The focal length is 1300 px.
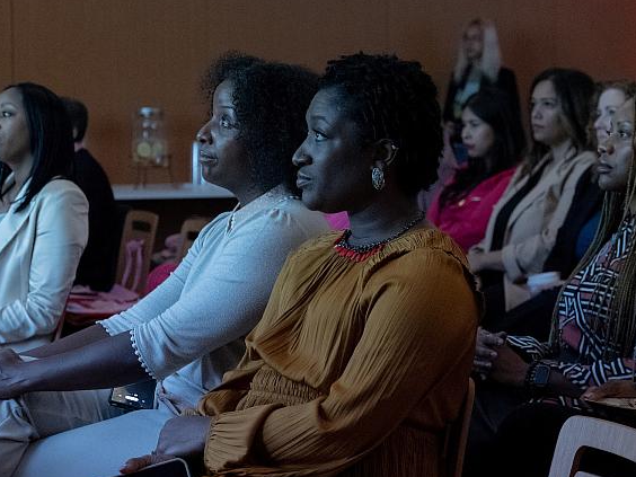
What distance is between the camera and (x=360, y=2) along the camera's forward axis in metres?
8.16

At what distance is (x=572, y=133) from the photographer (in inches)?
199

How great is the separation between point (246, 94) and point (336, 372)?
35.7 inches

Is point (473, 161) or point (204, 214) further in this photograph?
point (204, 214)

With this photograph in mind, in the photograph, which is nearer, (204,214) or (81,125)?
(81,125)

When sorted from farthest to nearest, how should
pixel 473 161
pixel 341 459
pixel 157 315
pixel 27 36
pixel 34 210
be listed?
pixel 27 36 → pixel 473 161 → pixel 34 210 → pixel 157 315 → pixel 341 459

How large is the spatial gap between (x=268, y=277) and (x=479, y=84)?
5.37 m

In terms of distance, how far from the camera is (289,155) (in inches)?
111

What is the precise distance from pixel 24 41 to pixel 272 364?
565cm

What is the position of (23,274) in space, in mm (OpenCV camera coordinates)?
(-797, 98, 3505)

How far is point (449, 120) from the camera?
7.74m

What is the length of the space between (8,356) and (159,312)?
345mm

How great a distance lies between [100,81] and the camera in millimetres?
7625

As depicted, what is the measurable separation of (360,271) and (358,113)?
279 millimetres

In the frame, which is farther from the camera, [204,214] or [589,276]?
[204,214]

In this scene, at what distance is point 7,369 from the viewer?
266 cm

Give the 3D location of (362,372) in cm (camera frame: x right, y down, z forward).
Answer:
(7, 21, 198)

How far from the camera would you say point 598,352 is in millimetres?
3031

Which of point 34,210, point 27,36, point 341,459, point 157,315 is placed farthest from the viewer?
point 27,36

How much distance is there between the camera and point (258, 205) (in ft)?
8.99

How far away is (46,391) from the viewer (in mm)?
2724

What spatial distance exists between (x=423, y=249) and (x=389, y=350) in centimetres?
20

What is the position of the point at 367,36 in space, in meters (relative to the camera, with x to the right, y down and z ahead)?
(0.31, -1.27, 8.19)
